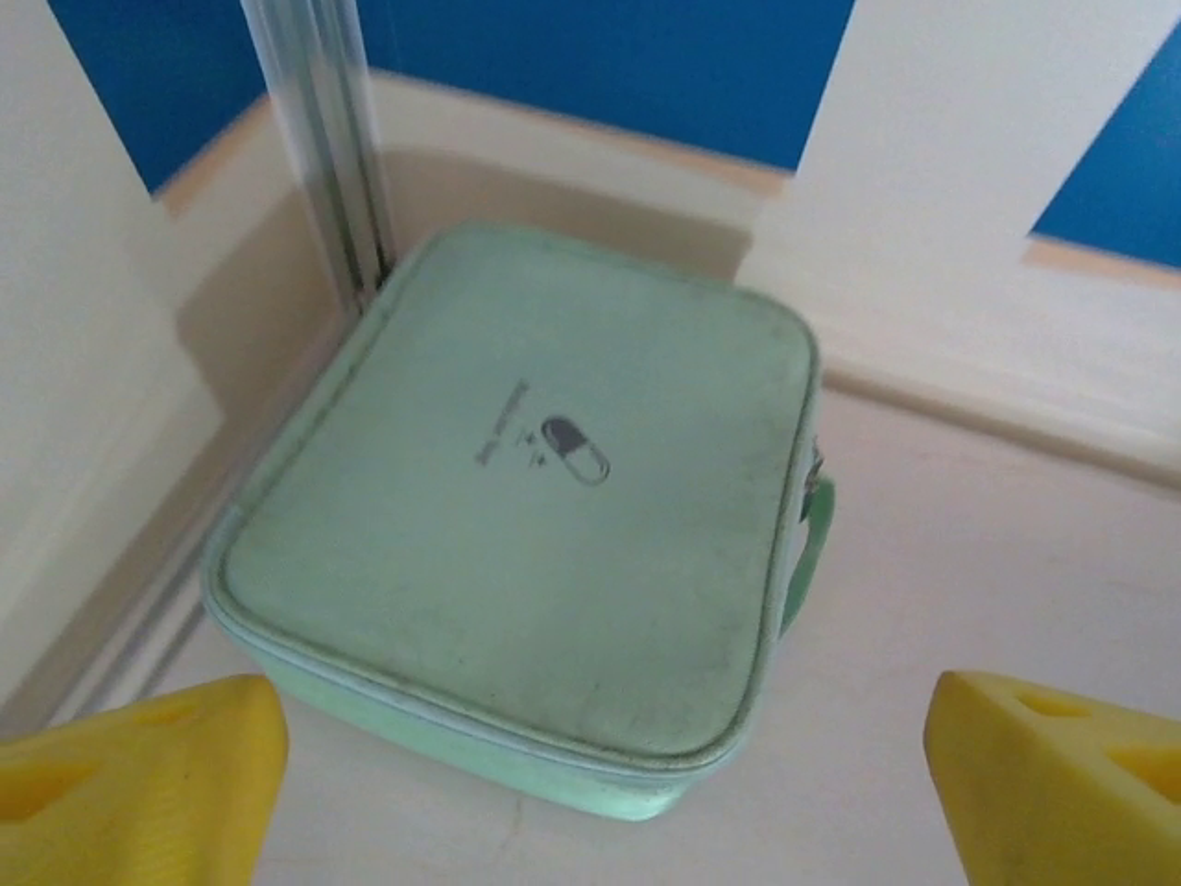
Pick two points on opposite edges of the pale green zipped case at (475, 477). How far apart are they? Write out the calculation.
Real size ≈ 24.3 cm
Opposite edges: (301, 408), (798, 607)
Size in the image = √((798 - 301)² + (607 - 408)²) = 535 px
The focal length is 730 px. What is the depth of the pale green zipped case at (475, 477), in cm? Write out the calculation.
Depth = focal length · real size / size in the image = 730 · 24.3 / 535 = 33.2 cm
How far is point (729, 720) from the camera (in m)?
0.26
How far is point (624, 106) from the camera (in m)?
0.38
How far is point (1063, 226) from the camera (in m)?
0.36
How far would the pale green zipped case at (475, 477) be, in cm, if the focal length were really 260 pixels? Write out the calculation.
Depth = focal length · real size / size in the image = 260 · 24.3 / 535 = 11.8 cm
